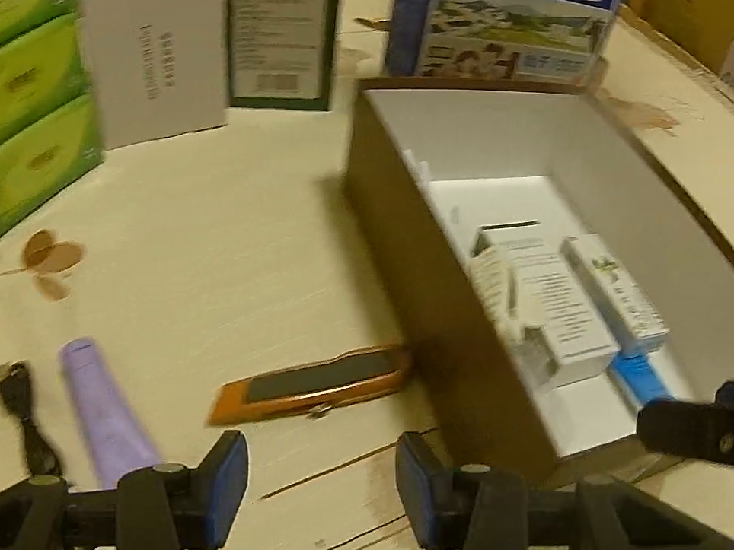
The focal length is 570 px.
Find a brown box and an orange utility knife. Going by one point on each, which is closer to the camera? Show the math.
Brown box: pixel (445, 157), depth: about 52.1 cm
Orange utility knife: pixel (357, 376), depth: about 37.3 cm
Compare the depths: 37.3 < 52.1
Answer: orange utility knife
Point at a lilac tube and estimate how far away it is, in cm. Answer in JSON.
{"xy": [119, 448], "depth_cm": 33.0}
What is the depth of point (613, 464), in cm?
26.6
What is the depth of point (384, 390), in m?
0.381
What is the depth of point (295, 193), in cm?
51.5
